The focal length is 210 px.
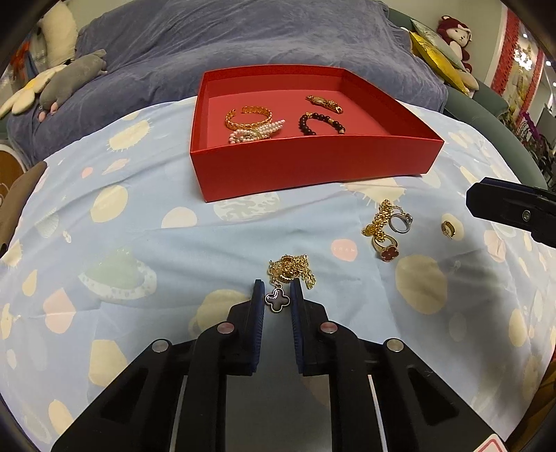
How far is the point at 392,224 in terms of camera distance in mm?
161

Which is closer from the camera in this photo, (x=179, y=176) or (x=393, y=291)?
(x=393, y=291)

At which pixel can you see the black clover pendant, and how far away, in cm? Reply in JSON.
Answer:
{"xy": [277, 299], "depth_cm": 12.3}

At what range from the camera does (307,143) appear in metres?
0.138

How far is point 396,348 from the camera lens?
61mm

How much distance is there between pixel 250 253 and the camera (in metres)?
0.138

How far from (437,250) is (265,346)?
15.8 centimetres

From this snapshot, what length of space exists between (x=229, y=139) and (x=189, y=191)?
64 mm

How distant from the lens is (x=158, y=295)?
11.6 centimetres

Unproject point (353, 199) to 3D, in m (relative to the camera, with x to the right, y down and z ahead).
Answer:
(0.061, -0.028, 0.168)

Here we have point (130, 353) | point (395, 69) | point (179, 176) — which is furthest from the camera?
point (395, 69)

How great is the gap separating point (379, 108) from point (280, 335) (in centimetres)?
30.2

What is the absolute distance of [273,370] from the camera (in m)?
0.100

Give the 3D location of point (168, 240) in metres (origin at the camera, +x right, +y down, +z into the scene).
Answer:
(-0.077, 0.005, 0.135)

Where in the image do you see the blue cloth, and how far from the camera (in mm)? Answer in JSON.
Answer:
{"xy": [146, 229], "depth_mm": 145}

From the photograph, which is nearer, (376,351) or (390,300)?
(376,351)

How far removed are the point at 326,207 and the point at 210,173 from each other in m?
0.089

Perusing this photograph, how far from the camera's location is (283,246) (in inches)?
5.61

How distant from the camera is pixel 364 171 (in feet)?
0.579
